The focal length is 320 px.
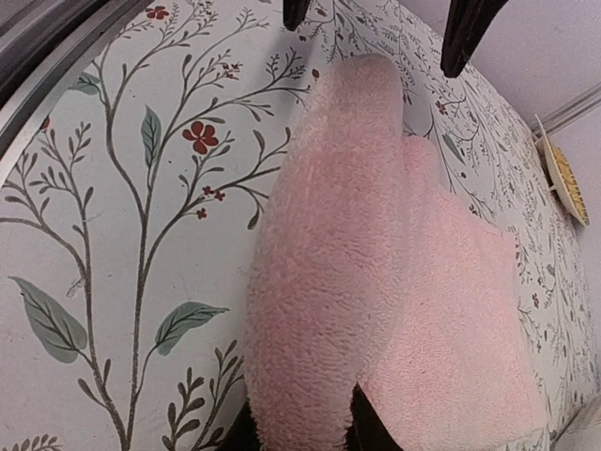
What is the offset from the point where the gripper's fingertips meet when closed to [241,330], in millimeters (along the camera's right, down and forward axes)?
(-23, -14, 15)

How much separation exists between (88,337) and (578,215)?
1.989ft

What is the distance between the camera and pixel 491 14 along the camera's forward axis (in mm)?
92

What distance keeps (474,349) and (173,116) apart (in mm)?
182

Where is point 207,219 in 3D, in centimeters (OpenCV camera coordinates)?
(-3.6, -0.2, 11.8)

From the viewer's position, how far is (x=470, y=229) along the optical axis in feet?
0.599

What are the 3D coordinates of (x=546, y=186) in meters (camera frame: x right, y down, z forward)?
(0.396, -0.060, 0.414)

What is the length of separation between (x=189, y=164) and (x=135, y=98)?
0.041m

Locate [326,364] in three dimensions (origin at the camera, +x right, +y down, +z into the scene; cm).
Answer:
(0.6, 3.2, 6.9)

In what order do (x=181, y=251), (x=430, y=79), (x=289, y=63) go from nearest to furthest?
(x=181, y=251)
(x=289, y=63)
(x=430, y=79)

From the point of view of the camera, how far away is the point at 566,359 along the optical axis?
25.7 cm

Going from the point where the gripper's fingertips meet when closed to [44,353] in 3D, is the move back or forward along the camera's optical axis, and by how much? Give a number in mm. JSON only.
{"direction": "back", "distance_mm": 22}

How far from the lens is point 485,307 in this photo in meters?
0.159

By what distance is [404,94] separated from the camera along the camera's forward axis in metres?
0.242

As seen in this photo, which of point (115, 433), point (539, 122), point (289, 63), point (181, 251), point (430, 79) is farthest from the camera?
point (539, 122)

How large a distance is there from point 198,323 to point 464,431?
4.90 inches

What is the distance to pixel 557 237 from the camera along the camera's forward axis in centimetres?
35.8

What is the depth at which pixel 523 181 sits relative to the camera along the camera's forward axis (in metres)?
0.342

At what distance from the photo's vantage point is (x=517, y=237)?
0.872ft

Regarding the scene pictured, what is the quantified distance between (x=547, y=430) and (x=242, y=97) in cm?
36.5

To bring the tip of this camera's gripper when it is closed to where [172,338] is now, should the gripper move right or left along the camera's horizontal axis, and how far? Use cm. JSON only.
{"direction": "left", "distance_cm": 4.4}

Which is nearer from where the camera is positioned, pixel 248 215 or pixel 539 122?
pixel 248 215

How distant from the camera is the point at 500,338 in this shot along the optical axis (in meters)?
0.152

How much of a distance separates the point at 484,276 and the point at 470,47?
0.425 feet

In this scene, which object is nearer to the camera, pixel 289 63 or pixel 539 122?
pixel 289 63

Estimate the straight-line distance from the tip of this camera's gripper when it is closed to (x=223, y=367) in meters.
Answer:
0.029

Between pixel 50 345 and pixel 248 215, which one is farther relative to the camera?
pixel 248 215
